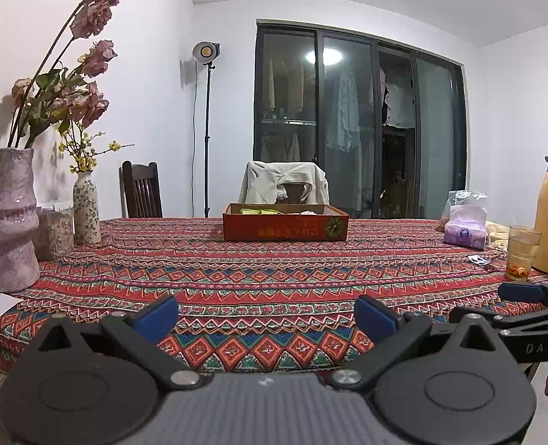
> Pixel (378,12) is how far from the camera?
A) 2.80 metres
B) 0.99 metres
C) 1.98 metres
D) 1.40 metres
C
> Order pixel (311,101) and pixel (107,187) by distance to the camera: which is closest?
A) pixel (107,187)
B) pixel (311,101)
A
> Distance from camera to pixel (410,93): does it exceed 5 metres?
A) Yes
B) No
B
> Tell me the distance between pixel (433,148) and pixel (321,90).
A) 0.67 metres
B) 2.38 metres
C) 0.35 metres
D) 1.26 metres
D
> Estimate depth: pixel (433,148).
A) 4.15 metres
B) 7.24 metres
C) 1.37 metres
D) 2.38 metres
D
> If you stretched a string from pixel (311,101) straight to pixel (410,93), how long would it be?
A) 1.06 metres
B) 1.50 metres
B
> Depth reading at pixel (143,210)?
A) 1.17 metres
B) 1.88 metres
A
